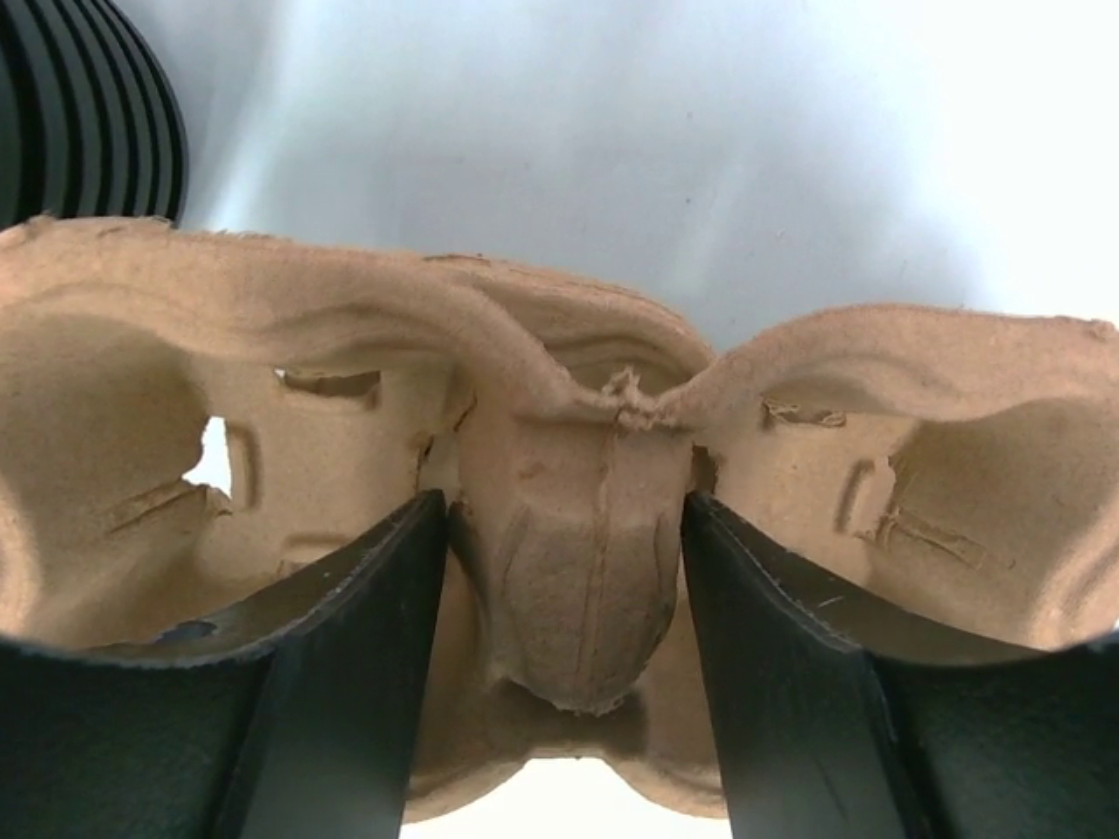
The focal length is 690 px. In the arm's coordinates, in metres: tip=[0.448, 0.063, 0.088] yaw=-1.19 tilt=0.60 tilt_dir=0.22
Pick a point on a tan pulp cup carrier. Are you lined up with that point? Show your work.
Tan pulp cup carrier: at (927, 450)
Where the gripper would land, going straight down: (561, 500)
Gap right in the image ≈ 0.080 m
Gap up in the image ≈ 0.010 m
Image right, in the arm's axes = (cos(yaw), sin(yaw)) = (cos(-1.19), sin(-1.19)) = (0.372, -0.928)
Image up, in the arm's axes = (-sin(yaw), cos(yaw)) = (0.928, 0.372)
Move = gap right * image right + gap up * image up = 0.080 * (0.372, -0.928) + 0.010 * (0.928, 0.372) = (0.039, -0.071) m
New position = tip + move = (0.448, 0.063) + (0.039, -0.071) = (0.487, -0.008) m
Length of the move = sqrt(0.039^2 + (-0.071)^2) = 0.081 m
Lined up (within 0.02 m)? 0.081 >= 0.02, so no
